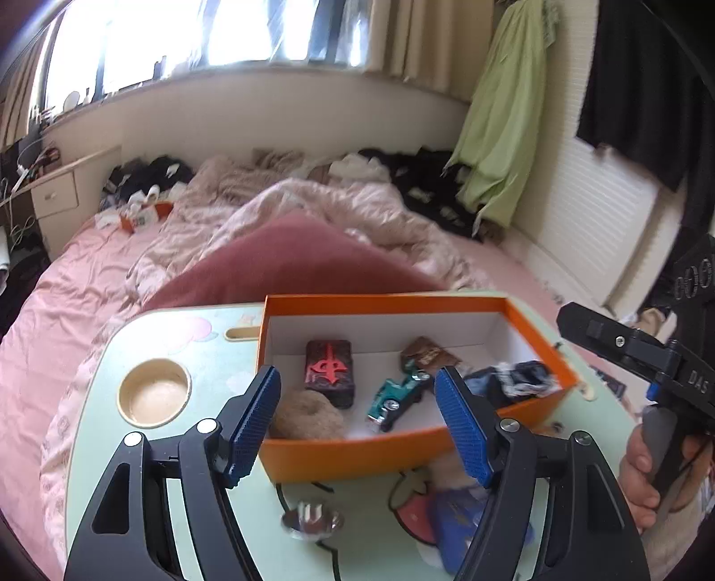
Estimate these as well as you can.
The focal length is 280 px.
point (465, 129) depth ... 35 in
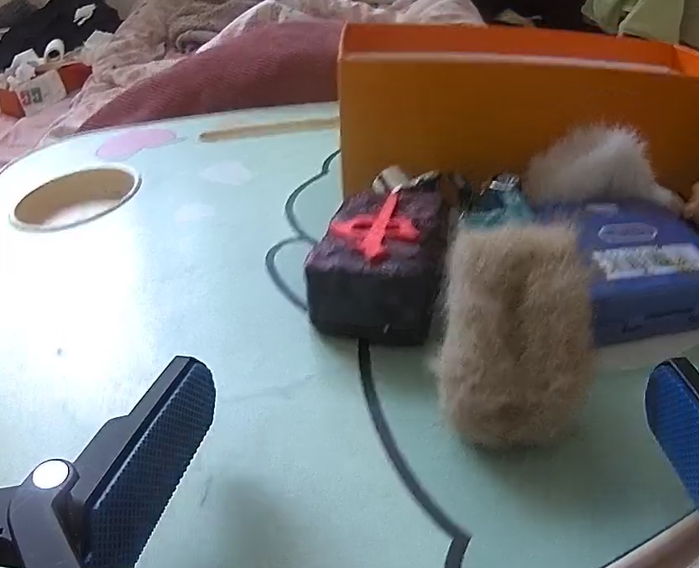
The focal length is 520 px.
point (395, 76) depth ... 7 in
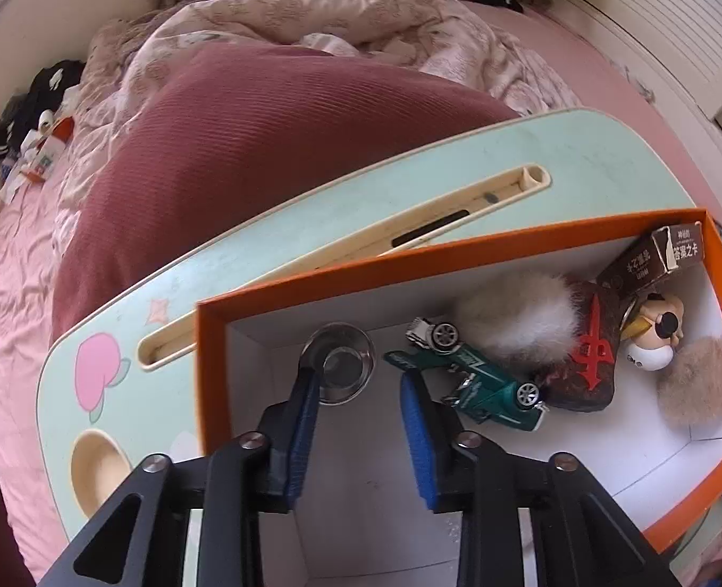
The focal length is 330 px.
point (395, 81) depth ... 8 in
